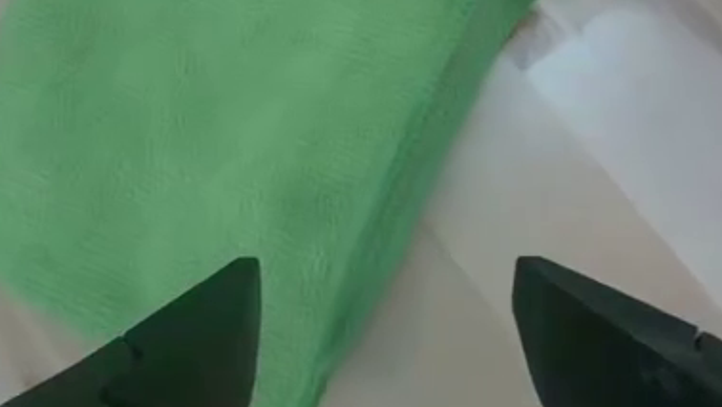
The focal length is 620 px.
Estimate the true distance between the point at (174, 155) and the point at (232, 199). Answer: 0.022 metres.
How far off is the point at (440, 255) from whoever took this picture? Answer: 0.162 metres.
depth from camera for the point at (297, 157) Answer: 0.162 metres.
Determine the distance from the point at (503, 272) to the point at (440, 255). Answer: 0.016 metres.
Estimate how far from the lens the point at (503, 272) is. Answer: 0.160 metres.
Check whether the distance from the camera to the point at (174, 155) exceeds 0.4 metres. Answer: Nope.
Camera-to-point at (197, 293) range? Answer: 0.087 metres.
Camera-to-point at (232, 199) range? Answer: 0.167 metres.
